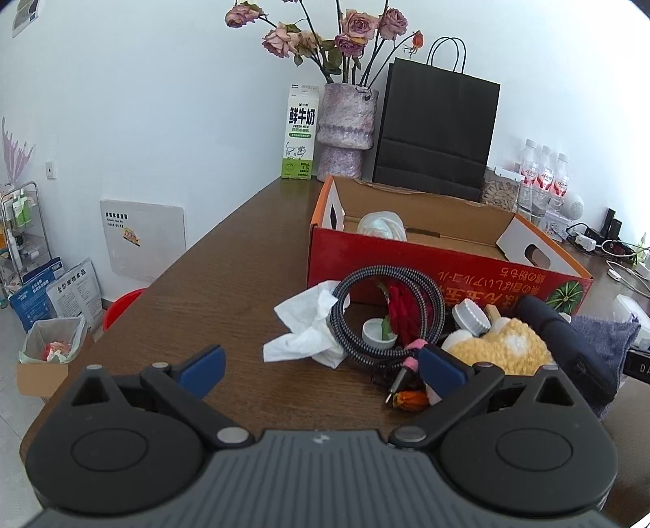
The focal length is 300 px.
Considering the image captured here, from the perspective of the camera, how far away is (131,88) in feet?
2.332

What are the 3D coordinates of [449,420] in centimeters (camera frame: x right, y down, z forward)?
(3.2, 3.7, 6.4)

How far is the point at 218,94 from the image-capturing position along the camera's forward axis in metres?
0.709

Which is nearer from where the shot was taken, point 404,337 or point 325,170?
point 404,337

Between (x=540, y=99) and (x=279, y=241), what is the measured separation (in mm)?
796

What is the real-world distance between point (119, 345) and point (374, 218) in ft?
0.934

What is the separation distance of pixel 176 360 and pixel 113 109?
3.401 feet

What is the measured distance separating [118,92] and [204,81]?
0.366 metres

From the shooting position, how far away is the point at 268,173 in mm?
802

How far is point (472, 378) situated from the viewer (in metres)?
0.085

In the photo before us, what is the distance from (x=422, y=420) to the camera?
0.213ft

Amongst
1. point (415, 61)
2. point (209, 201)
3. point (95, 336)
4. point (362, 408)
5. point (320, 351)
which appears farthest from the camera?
point (95, 336)

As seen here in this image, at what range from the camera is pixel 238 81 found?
0.684 metres

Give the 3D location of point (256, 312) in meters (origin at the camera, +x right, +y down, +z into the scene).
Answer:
(-0.058, 0.035, 0.261)

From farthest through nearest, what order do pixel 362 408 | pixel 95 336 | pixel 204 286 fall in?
pixel 95 336 > pixel 204 286 > pixel 362 408

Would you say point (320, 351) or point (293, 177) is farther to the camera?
point (293, 177)

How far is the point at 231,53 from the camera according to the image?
646mm

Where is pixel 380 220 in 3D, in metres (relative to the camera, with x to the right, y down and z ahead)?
(0.064, -0.057, 0.328)

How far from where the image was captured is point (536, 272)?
24.6 centimetres

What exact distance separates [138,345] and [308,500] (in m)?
0.217

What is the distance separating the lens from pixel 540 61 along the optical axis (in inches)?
19.93

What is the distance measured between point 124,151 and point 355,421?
3.546ft
